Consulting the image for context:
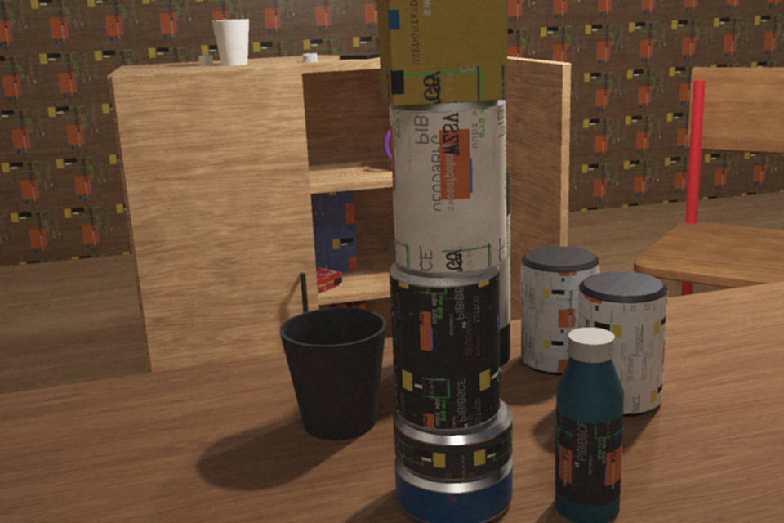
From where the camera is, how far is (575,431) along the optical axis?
572mm

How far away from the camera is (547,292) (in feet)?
2.606

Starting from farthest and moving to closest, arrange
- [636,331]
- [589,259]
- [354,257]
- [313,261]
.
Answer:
[354,257] → [313,261] → [589,259] → [636,331]

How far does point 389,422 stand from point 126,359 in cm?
211.8

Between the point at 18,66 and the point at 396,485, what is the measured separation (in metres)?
3.451

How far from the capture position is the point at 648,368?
0.720 meters

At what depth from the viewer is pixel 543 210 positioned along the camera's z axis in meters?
1.467

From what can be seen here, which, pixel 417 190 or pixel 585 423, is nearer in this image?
pixel 417 190

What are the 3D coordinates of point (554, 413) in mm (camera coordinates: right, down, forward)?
(141, 133, 745)

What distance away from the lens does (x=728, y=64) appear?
4.186 metres

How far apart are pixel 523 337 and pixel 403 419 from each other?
269 millimetres

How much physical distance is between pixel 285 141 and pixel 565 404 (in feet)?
3.699

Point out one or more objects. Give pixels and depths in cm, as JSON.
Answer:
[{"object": "cup", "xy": [336, 371], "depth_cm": 68.7}, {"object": "can", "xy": [551, 303], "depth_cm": 79.6}]

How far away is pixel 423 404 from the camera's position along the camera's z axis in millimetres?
570

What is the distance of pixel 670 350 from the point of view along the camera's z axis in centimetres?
86.5

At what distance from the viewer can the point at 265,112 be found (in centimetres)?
158.3

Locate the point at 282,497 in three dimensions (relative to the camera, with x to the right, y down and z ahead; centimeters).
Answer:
(-8.2, 17.6, 63.7)

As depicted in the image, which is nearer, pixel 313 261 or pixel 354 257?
pixel 313 261
